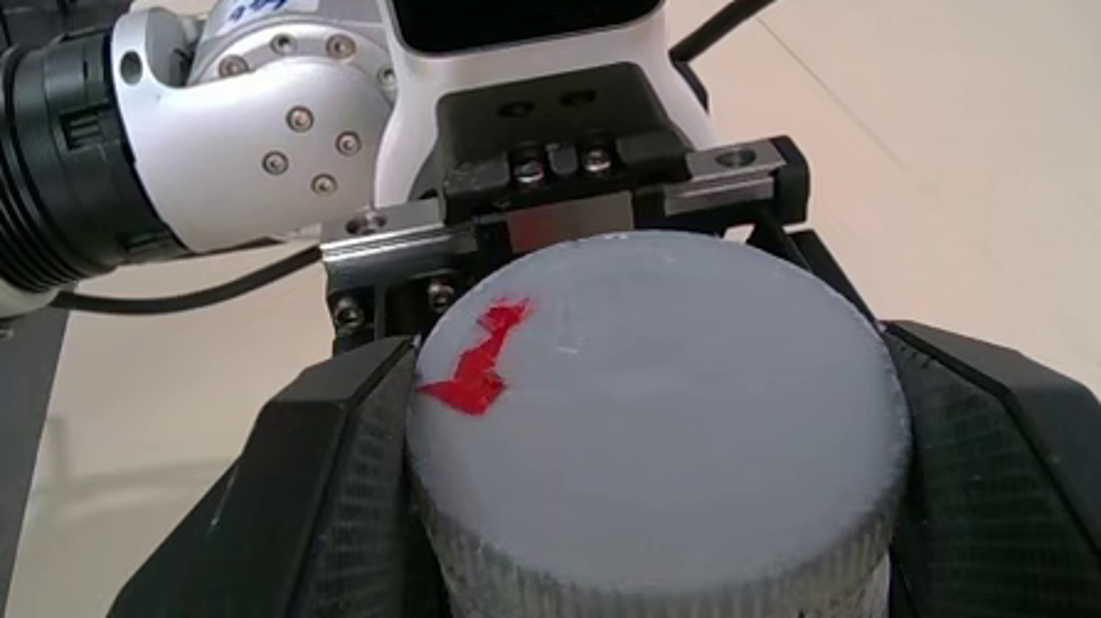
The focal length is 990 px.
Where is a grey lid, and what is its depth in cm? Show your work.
Pixel: (651, 429)
Edges: (410, 445), (907, 445)
Size in pixels = 907 - 410 = 497 px
Real size ≈ 4.5 cm
Depth = focal length · real size / size in pixels = 990 · 4.5 / 497 = 9.0 cm
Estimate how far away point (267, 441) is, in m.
0.07
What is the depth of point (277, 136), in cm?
21.6
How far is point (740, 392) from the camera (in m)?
0.09
